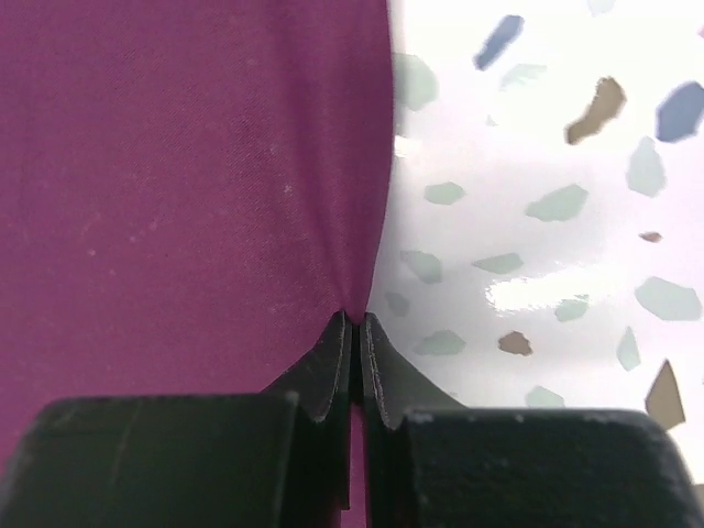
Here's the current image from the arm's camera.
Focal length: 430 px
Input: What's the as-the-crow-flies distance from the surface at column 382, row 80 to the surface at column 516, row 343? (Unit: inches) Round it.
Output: 4
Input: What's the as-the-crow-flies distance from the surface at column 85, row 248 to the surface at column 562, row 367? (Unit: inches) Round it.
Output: 7
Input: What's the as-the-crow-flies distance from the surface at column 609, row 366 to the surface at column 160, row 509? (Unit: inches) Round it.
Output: 6
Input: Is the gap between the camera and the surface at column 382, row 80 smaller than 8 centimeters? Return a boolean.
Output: false
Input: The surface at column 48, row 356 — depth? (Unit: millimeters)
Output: 177
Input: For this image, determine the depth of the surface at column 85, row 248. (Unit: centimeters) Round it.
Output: 16
